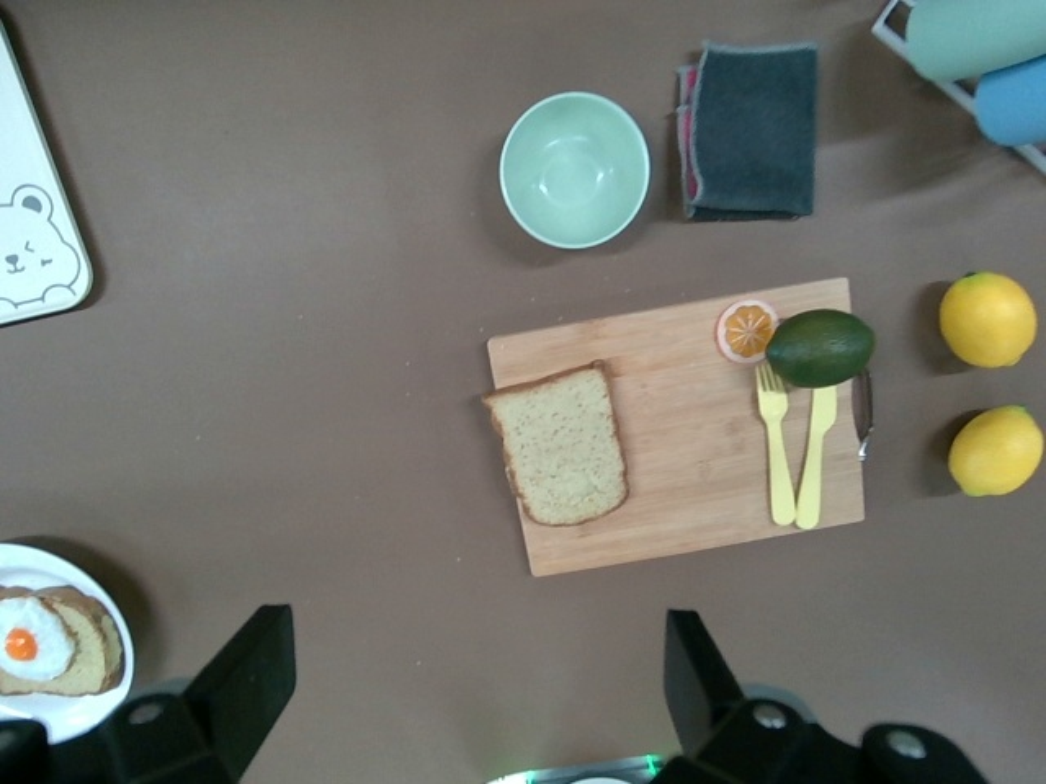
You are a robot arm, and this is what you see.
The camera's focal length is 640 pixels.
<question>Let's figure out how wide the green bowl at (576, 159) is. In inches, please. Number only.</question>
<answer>4.7</answer>
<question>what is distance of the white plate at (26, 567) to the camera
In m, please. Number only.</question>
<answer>0.613</answer>
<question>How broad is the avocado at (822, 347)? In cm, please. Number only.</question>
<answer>8.3</answer>
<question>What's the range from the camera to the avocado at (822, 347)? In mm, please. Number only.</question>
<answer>517</answer>
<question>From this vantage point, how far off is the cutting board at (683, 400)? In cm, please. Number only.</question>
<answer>58.6</answer>
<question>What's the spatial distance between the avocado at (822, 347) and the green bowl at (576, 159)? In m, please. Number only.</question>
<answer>0.260</answer>
